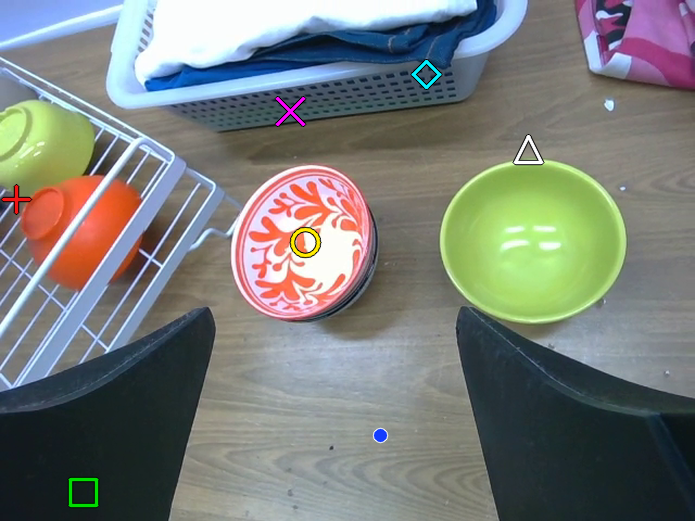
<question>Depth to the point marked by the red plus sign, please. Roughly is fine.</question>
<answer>53 centimetres.</answer>
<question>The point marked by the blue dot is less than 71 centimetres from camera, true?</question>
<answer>Yes.</answer>
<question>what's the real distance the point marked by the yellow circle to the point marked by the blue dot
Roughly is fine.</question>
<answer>16 centimetres.</answer>
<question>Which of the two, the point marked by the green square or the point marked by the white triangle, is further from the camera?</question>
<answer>The point marked by the white triangle.</answer>
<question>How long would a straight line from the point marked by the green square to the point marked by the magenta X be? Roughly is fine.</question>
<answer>36 centimetres.</answer>
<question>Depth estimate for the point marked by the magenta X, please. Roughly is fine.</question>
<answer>39 centimetres.</answer>
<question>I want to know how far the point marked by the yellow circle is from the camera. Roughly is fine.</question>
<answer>35 centimetres.</answer>
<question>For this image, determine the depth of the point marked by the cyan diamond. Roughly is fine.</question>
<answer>32 centimetres.</answer>
